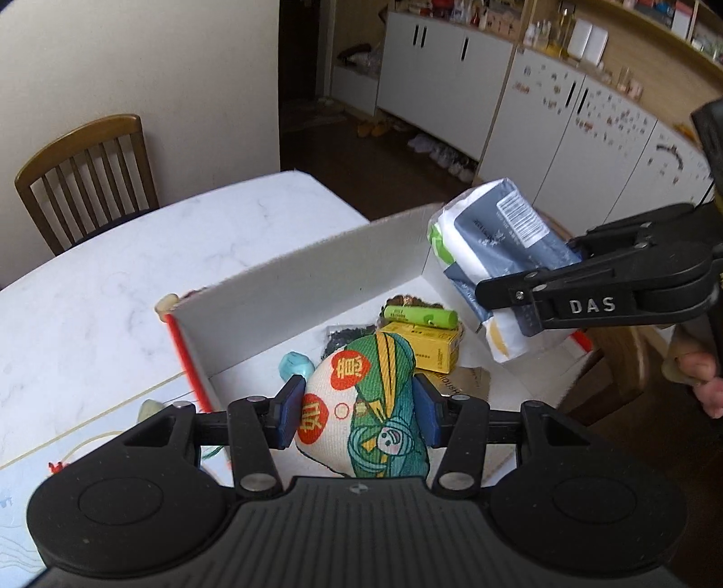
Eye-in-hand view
Do you have the green tube in sight? True or false?
=> True.
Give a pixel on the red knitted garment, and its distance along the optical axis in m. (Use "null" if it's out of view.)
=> null
how far away is the spot at pixel x=551, y=133 from the camera in this shot
=> ~1.36 metres.
What's the camera's distance to the yellow carton? (Use "null" if it's out of view.)
=> ~0.28 metres.
whether the open cardboard box located at x=298, y=289 is farther from the viewer than the spot at pixel x=314, y=155
True or false? (Use "null" if it's out of view.)
=> False.
The spot at pixel x=471, y=28 and the stuffed cloth pouch: which of them is farther from the lens? (Use "null" if it's out of view.)
=> The spot at pixel x=471, y=28.
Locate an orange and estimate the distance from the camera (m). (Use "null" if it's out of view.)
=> null
distance from camera to the spot at pixel x=414, y=37?
=> ~1.69 metres.
